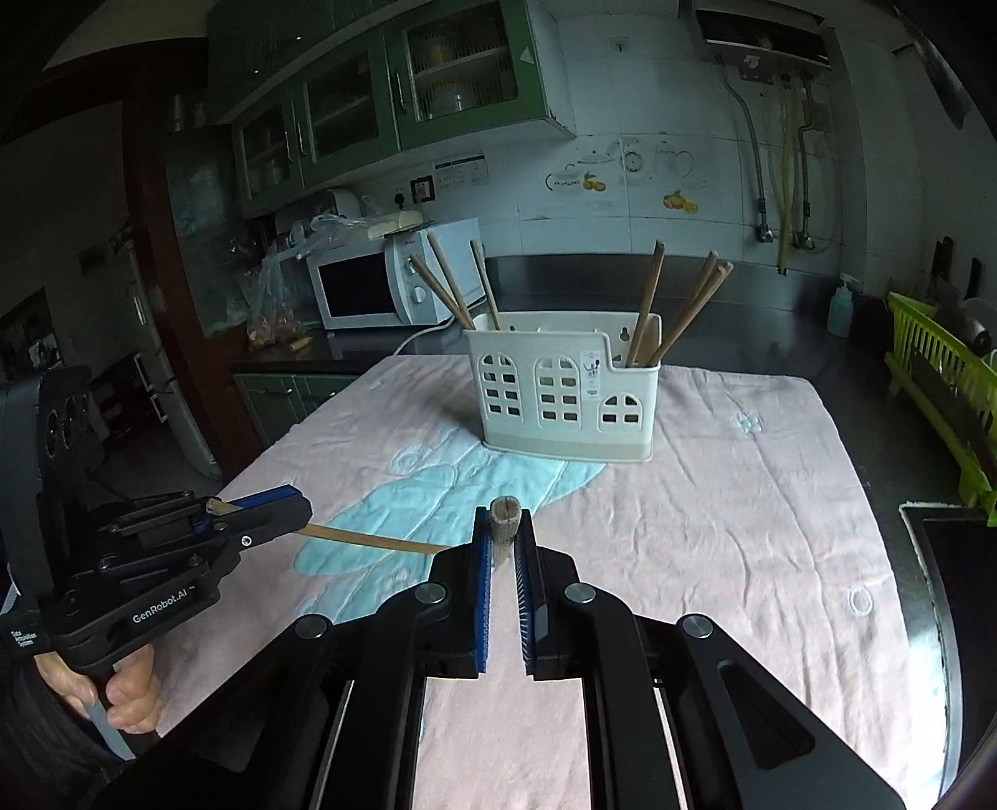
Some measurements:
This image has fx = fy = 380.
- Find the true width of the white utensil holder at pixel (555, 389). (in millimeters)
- 188 millimeters
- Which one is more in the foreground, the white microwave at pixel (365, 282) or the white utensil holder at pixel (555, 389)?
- the white utensil holder
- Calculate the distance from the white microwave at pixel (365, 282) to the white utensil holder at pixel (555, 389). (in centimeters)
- 77.7 centimeters
